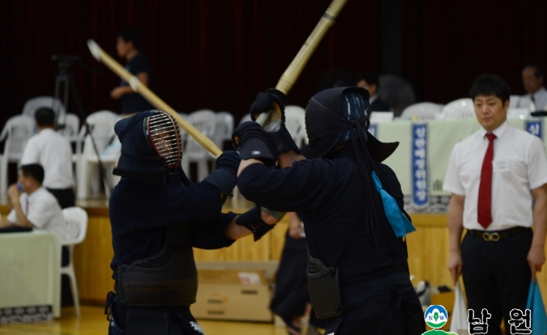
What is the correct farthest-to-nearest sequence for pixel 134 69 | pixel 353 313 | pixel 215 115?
pixel 215 115 → pixel 134 69 → pixel 353 313

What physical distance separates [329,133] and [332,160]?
0.39 ft

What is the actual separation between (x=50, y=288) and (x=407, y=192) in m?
3.68

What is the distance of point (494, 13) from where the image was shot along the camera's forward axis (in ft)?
60.7

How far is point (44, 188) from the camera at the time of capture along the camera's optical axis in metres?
14.7

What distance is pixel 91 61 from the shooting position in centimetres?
2404

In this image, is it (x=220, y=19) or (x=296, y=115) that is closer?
(x=296, y=115)

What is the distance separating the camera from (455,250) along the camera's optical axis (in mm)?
8654

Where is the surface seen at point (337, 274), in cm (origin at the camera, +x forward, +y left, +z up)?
(534, -22, -37)

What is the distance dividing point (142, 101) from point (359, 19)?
15.9 ft

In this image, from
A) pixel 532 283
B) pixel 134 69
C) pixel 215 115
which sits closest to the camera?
pixel 532 283

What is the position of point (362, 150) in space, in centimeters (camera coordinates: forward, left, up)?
(545, -31, 6)

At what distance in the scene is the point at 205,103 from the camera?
73.0 feet

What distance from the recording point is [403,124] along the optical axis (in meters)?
13.1

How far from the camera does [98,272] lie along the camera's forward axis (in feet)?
51.8

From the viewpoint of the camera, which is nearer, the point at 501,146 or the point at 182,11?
the point at 501,146

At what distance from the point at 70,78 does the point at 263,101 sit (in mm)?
13721

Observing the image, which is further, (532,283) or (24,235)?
(24,235)

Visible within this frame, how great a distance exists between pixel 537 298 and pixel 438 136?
4736mm

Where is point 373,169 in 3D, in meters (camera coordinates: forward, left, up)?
(5.52, -0.35, -0.01)

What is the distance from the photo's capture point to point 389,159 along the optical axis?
13189 mm

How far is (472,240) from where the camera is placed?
27.9ft

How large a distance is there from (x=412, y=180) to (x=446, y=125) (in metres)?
0.57
